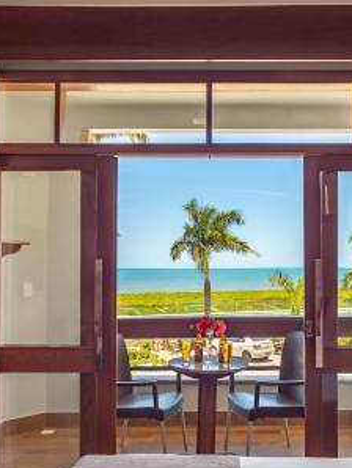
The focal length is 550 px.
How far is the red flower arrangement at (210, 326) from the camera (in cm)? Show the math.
Edges: (194, 327), (226, 327)
Real size ≈ 25.3 cm
Size in pixels = 226 - 194 = 32 px
Distance from the camera = focal length × real size / size in pixels = 550 × 25.3 / 32 = 434.8 cm
